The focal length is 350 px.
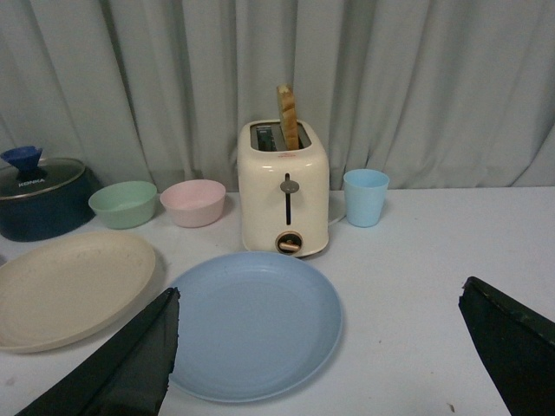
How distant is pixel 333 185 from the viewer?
0.719 meters

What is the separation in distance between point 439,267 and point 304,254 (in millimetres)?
202

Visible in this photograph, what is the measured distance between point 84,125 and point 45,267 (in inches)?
10.61

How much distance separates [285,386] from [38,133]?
644mm

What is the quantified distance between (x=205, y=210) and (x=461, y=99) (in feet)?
1.612

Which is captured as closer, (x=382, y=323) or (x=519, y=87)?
(x=382, y=323)

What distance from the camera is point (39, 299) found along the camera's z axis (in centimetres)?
46.0

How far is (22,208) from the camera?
55.2 cm

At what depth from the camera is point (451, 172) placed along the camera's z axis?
703mm

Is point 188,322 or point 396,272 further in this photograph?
point 396,272

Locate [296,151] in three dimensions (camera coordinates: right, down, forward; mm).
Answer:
(25, -85, 484)

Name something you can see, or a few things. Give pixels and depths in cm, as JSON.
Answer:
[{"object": "blue plate", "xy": [252, 321], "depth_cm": 42.2}, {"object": "beige plate", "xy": [70, 287], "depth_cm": 48.1}]

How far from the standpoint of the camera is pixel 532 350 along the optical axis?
0.243ft

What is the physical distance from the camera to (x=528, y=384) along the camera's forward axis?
76mm

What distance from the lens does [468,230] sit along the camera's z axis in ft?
1.954

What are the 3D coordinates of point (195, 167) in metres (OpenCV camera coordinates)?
(-0.165, -0.089, 0.692)

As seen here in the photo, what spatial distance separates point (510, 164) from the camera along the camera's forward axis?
0.691m

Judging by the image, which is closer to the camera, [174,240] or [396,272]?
[396,272]
